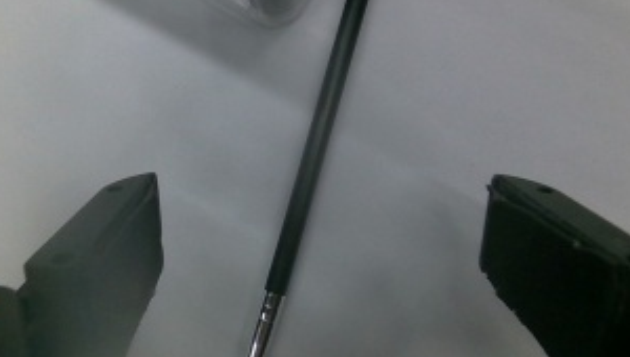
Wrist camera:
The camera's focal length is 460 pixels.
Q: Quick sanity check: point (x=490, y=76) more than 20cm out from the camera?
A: no
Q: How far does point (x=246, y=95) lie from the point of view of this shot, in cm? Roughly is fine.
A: approx. 12cm
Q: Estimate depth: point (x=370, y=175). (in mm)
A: approx. 123mm
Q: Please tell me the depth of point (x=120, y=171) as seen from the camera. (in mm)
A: approx. 124mm
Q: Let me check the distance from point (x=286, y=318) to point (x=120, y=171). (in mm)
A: approx. 61mm
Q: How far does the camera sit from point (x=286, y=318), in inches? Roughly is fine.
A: approx. 5in
